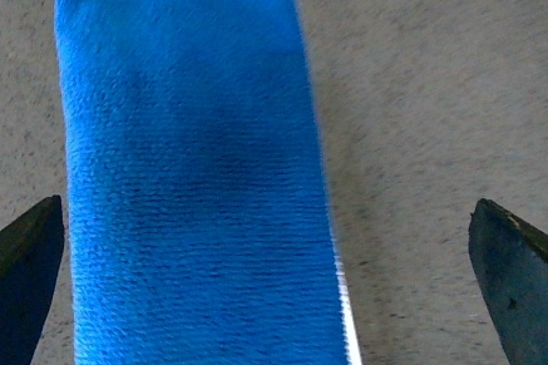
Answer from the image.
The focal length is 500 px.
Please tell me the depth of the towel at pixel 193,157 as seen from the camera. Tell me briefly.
About 17.1 cm.

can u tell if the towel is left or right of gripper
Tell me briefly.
The answer is left.

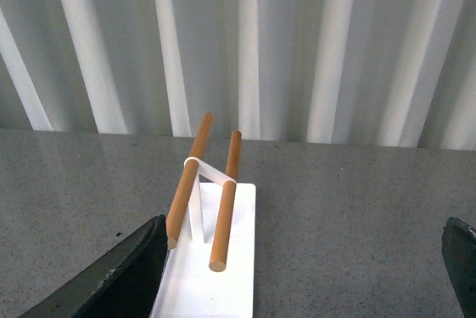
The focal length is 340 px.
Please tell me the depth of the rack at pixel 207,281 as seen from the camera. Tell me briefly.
About 40.0 cm.

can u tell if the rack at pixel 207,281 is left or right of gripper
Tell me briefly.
The answer is left.

